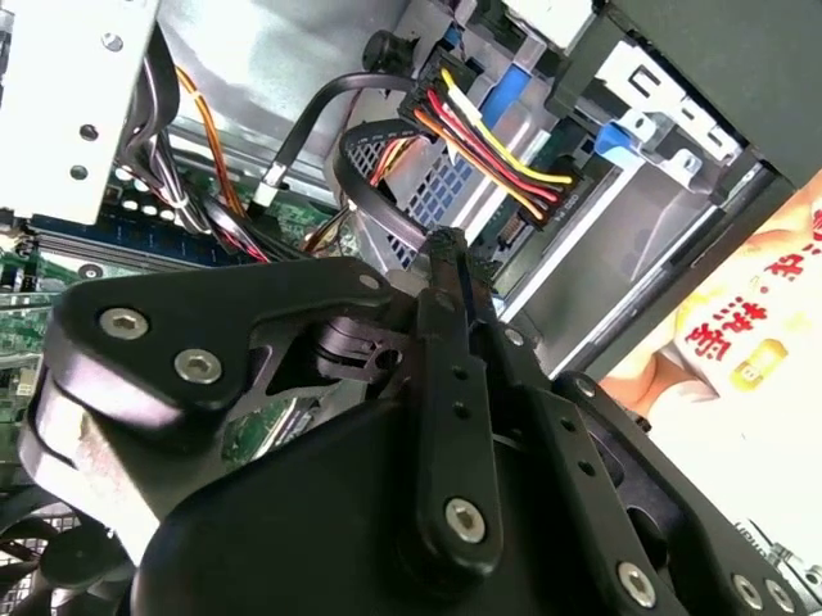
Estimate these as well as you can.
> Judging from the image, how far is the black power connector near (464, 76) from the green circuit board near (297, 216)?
17.3 cm.
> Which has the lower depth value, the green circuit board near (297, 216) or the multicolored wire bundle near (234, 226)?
The multicolored wire bundle.
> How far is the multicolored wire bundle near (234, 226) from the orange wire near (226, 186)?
2.5 cm.
